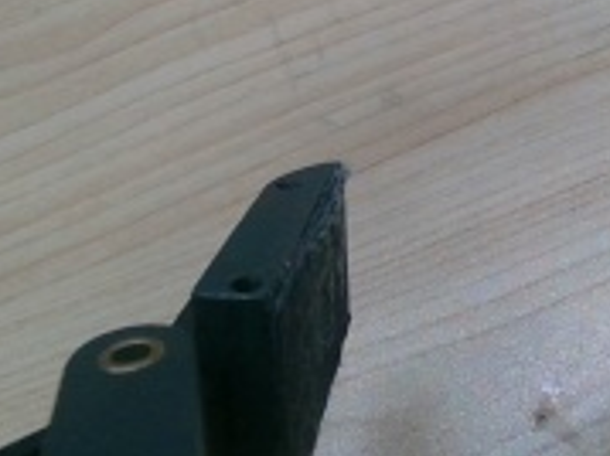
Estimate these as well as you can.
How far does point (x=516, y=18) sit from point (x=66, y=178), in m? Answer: approximately 0.116 meters
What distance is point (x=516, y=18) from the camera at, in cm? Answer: approximately 17.9 centimeters
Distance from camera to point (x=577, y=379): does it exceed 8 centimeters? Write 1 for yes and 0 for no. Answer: 1
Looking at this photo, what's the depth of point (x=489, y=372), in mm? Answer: approximately 140 millimeters
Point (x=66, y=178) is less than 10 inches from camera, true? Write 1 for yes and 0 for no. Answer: 1
